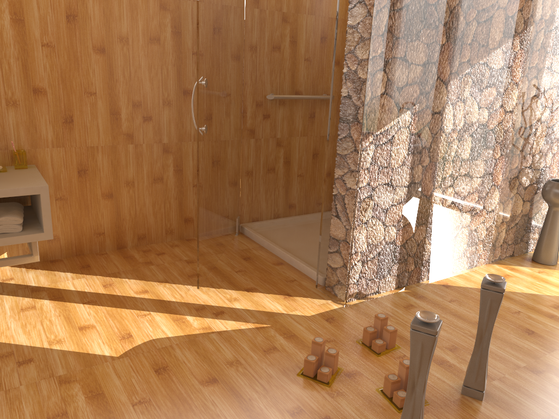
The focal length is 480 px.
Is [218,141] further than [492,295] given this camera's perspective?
Yes

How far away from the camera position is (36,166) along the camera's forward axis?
2.65 metres

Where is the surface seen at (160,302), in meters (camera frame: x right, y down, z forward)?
(-0.59, 0.46, 2.40)

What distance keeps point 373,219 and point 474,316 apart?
2.32ft

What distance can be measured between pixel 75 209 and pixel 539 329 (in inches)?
101

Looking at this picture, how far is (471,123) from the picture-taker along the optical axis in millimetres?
2588

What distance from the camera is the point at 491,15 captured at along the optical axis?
2440 mm

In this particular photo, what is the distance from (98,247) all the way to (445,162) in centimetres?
208

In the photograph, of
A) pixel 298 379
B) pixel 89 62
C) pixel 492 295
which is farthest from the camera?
pixel 89 62

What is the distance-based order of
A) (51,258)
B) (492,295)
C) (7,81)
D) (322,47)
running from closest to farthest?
(492,295) < (7,81) < (51,258) < (322,47)

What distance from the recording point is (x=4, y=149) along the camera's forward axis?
2.55m

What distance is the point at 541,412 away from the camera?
69.0 inches

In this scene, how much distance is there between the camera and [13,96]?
98.7 inches

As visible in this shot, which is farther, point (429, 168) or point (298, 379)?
point (429, 168)

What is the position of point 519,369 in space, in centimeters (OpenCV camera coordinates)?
(100, 66, 201)

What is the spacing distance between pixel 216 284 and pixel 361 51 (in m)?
1.40

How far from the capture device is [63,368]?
73.4 inches

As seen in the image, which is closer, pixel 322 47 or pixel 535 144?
pixel 535 144

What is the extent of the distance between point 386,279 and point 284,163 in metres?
1.31

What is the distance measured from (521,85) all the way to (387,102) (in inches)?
40.3

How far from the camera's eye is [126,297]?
8.01 feet

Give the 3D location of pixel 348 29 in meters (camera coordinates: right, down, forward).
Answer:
(0.31, -0.82, 2.19)

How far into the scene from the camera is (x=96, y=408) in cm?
166
